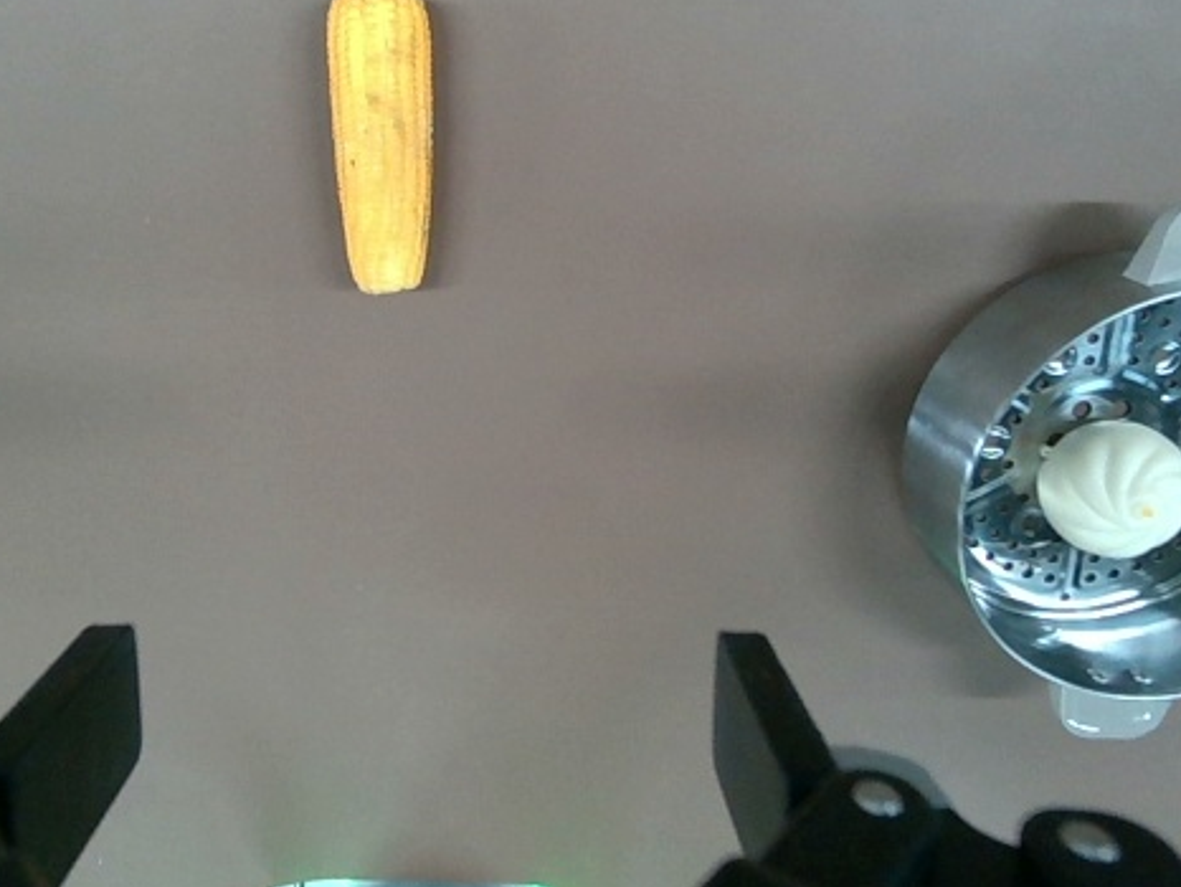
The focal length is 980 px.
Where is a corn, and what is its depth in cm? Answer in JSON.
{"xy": [378, 39], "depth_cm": 47.2}
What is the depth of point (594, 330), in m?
0.561
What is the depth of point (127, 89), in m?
0.522
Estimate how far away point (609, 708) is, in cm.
63.3
